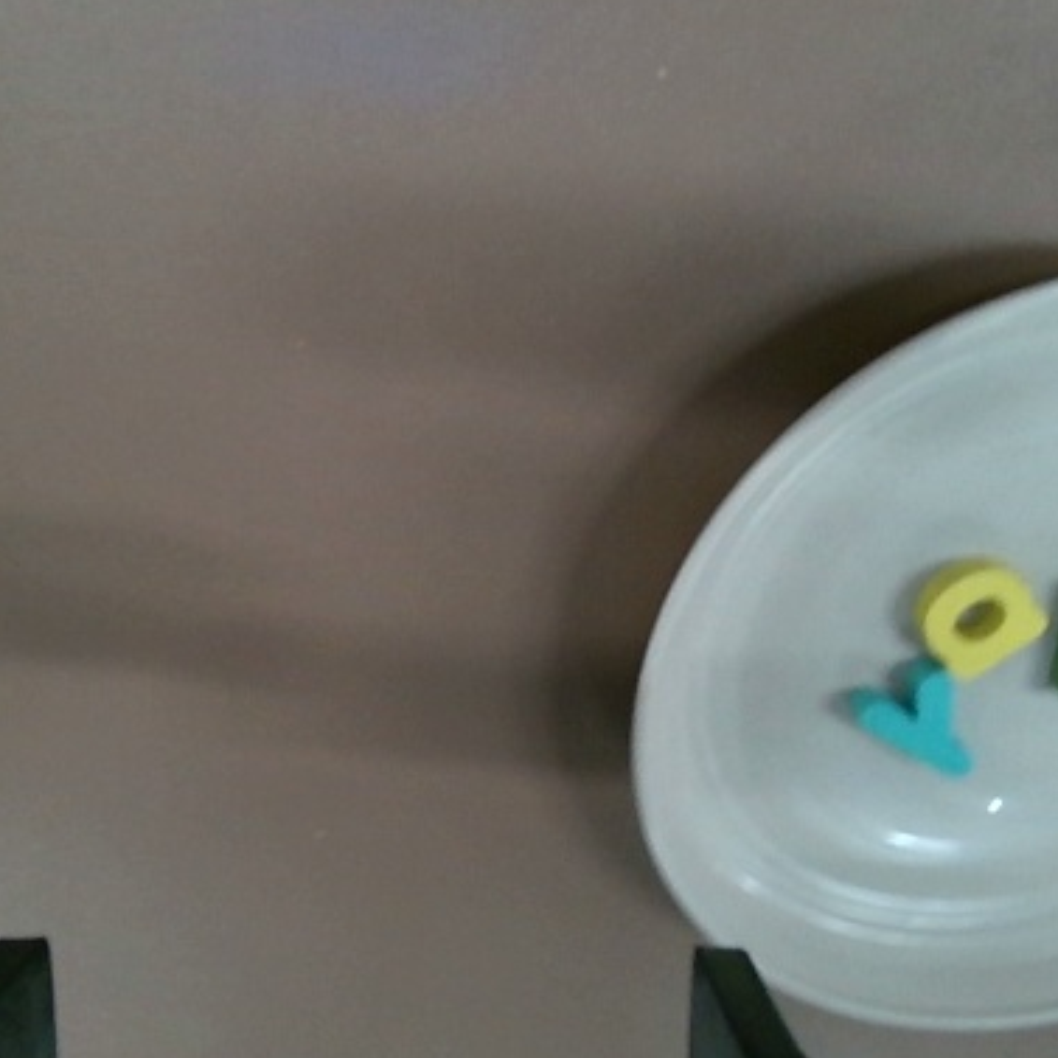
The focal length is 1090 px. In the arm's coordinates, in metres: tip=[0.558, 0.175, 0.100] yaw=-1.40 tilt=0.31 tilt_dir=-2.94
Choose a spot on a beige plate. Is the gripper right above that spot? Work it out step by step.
Beige plate: at (756, 823)
Spot straight below the gripper: (398, 641)
Error right in the picture ≈ 0.089 m
Error up in the picture ≈ -0.050 m
Picture right, in the arm's axes = (cos(yaw), sin(yaw)) = (cos(-1.40), sin(-1.40)) = (0.170, -0.985)
Picture up, in the arm's axes = (-sin(yaw), cos(yaw)) = (0.985, 0.170)
Move = error right × picture right + error up × picture up = 0.089 × (0.170, -0.985) + (-0.050) × (0.985, 0.170) = (-0.034, -0.096) m
Target = tip + move = (0.558, 0.175) + (-0.034, -0.096) = (0.524, 0.079) m
Distance to move = √((-0.034)² + (-0.096)²) = 0.102 m
Lined up (within 0.02 m)? 0.102 ≥ 0.02, so no
